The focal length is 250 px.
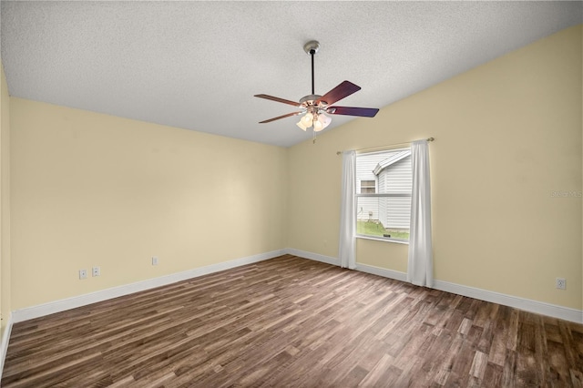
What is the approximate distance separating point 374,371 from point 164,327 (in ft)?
6.99

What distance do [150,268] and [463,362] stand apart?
3968 millimetres

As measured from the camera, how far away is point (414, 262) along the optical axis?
3889 mm

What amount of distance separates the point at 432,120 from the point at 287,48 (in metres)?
2.56

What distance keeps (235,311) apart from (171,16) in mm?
3017

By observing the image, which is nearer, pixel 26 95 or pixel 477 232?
pixel 26 95

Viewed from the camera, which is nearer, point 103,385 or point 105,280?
point 103,385

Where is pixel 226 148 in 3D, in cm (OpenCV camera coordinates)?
(-125, -88, 481)

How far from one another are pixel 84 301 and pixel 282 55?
3.83 meters

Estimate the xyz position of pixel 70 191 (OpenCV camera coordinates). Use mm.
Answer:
(-2733, -28, 3109)

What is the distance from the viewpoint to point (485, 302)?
329cm

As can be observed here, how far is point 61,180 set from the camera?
3053 millimetres

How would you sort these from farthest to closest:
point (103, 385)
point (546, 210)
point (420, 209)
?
1. point (420, 209)
2. point (546, 210)
3. point (103, 385)

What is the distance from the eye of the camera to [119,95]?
296 centimetres

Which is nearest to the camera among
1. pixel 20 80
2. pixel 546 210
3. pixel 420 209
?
pixel 20 80

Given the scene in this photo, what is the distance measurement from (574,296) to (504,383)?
1.83 meters

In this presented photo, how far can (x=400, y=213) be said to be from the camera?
4.26 meters

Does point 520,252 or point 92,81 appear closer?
point 92,81

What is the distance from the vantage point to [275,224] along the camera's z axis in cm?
573

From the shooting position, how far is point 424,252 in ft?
12.5

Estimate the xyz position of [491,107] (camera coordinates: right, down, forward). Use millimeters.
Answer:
(2652, -1154, 3334)

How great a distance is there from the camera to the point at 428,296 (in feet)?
11.4

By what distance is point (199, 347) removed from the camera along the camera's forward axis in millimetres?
2326
